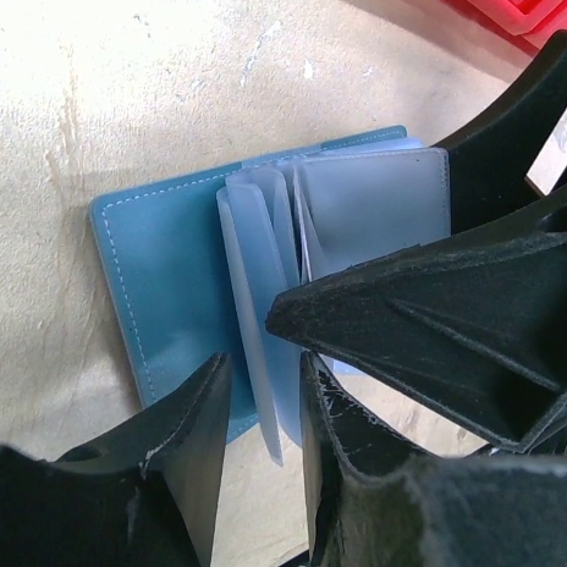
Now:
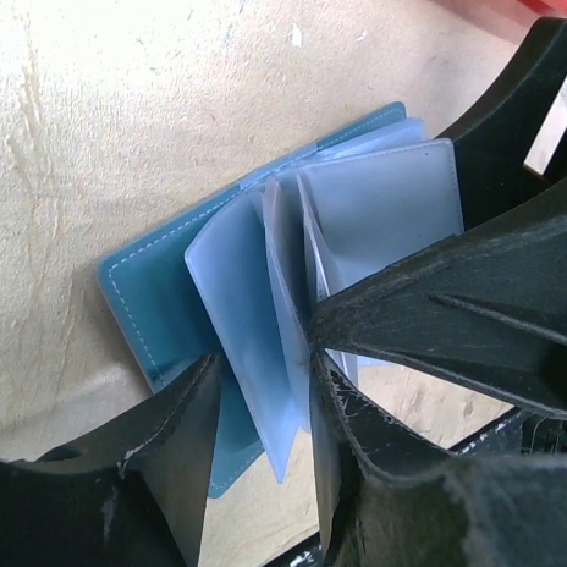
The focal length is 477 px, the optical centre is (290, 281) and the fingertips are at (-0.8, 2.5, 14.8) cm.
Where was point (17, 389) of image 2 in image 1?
[38, 387]
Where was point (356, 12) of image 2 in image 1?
[363, 51]
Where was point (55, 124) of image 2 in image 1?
[89, 142]
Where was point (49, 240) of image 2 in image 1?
[76, 247]
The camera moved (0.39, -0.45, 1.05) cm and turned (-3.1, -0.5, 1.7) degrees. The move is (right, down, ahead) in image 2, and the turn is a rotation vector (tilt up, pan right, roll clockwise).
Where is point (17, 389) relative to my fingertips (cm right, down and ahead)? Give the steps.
Same point in image 1: (38, 387)
Lens distortion: small
Corrected for the turn = (38, 387) rotated by (3.1, 0.5, -1.7) degrees = (49, 367)
Parallax in x = 49 - 17 = 32 px
Pixels from centre = 49 - 290 = -241 px
Depth = (focal length * move right - pixels from centre * move ahead) / parallax = (477 * 0.39 - (-241) * 1.05) / 32 = (186.03 - (-253.05)) / 32 = 439.08 / 32 = 13.7 cm
Right of the camera = (x - centre x) * depth / focal length = (17 - 290) * 13.7 / 477 = -7.8 cm
Down from the camera = (y - centre y) * depth / focal length = (389 - 281) * 13.7 / 477 = 3.1 cm
From the fingertips = (right, down, depth) - fingertips = (-7.8, 3.1, 13.7) - (-0.8, 2.5, 14.8) = (-7.0, 0.6, -1.1) cm
If I closed now, would that point be between the fingertips? no
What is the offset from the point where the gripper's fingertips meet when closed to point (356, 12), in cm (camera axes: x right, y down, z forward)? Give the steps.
Same point in image 1: (363, 51)
Lens distortion: small
Corrected for the turn = (363, 51) rotated by (3.1, 0.5, -1.7) degrees = (362, 16)
Parallax in x = 362 - 356 = 6 px, too small to triangulate
Depth: about 19.3 cm
Right of the camera = (x - centre x) * depth / focal length = (356 - 290) * 19.3 / 477 = 2.7 cm
Down from the camera = (y - centre y) * depth / focal length = (12 - 281) * 19.3 / 477 = -10.9 cm
From the fingertips = (right, down, depth) - fingertips = (2.7, -10.9, 19.3) - (-0.8, 2.5, 14.8) = (3.5, -13.4, 4.5) cm
If I closed now, would that point be between the fingertips? no
